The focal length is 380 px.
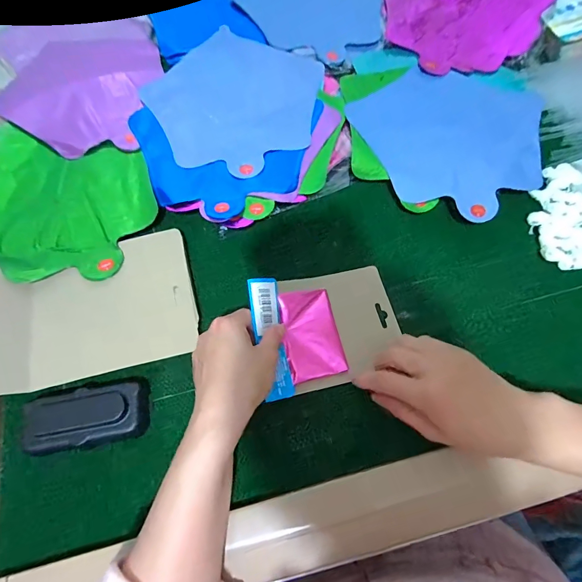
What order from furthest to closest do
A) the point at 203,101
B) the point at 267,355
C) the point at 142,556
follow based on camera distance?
1. the point at 203,101
2. the point at 267,355
3. the point at 142,556

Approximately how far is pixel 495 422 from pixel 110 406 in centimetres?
31.0

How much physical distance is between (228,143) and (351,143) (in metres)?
0.15

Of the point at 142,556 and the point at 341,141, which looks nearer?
the point at 142,556

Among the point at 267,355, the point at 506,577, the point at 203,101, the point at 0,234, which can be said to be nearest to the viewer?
the point at 267,355

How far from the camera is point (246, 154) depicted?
0.44 m

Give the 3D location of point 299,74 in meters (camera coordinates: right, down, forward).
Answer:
(0.012, -0.295, 0.518)

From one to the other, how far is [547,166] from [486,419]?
0.36 meters

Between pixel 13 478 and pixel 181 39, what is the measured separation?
23.40 inches

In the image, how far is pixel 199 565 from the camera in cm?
25.1

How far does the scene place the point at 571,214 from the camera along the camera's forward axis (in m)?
0.42

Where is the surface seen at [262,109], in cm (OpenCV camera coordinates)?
(-3.7, -23.1, 48.5)

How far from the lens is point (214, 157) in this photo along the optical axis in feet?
1.47

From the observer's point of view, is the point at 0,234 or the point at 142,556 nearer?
the point at 142,556

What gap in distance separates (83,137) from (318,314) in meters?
0.37

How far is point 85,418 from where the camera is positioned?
1.086ft

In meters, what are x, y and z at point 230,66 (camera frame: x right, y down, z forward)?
(-0.084, -0.311, 0.527)

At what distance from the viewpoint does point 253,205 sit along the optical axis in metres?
0.41

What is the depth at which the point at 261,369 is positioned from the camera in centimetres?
30.1

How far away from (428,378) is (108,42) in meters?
0.67

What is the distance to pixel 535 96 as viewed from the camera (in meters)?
0.48

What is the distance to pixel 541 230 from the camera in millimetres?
419

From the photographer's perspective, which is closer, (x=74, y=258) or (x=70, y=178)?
(x=74, y=258)
